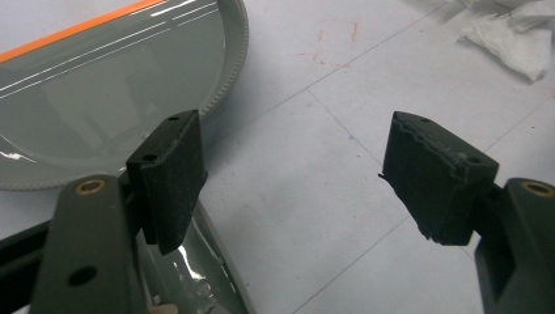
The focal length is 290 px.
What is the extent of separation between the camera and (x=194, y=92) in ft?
0.58

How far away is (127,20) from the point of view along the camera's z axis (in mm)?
202

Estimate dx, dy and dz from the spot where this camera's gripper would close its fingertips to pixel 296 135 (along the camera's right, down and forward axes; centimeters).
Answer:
(0.6, -0.8, 5.5)

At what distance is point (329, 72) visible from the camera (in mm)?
183

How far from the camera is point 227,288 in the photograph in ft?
0.41

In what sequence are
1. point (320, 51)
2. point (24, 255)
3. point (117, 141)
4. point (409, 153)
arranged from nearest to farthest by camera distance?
1. point (24, 255)
2. point (409, 153)
3. point (117, 141)
4. point (320, 51)

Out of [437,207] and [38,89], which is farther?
[38,89]

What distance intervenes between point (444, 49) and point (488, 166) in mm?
151

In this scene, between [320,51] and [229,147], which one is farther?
[320,51]

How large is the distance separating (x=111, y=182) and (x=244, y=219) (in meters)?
0.08

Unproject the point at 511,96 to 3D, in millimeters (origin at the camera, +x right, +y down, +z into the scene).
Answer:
(140, -37, 169)

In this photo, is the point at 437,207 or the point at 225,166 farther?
the point at 225,166

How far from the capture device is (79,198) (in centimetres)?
6.8

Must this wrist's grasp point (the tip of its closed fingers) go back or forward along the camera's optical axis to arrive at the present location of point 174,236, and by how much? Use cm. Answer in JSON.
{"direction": "back", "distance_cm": 2.6}

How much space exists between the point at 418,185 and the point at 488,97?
123 mm

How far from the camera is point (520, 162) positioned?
0.492 ft

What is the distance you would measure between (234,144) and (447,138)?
10.6 centimetres

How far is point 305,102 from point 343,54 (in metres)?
0.05

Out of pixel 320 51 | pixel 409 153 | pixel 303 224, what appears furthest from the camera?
pixel 320 51

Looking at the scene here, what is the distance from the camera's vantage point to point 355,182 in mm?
149

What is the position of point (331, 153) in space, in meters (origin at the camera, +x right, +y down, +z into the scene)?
(0.030, -0.002, 0.157)

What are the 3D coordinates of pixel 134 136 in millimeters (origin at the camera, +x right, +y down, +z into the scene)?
(-82, -12, 163)

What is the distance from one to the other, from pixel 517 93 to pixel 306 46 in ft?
0.43

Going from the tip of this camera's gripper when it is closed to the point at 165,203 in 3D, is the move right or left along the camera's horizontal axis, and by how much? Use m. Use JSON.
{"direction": "left", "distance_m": 0.035}

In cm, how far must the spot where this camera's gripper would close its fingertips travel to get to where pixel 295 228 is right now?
5.1

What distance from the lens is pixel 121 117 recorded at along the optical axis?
16.9 centimetres

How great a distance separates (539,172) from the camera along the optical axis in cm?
14.7
